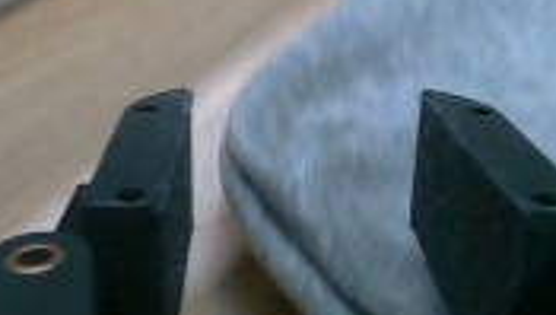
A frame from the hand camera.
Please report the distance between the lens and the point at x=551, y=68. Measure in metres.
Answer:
0.131 metres
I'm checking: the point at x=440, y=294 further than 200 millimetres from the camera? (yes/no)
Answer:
no
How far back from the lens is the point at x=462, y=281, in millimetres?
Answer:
85 millimetres
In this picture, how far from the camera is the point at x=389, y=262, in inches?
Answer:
3.8 inches
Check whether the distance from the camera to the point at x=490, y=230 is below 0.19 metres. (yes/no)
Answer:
yes
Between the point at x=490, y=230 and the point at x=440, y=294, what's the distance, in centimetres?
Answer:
2.2 centimetres
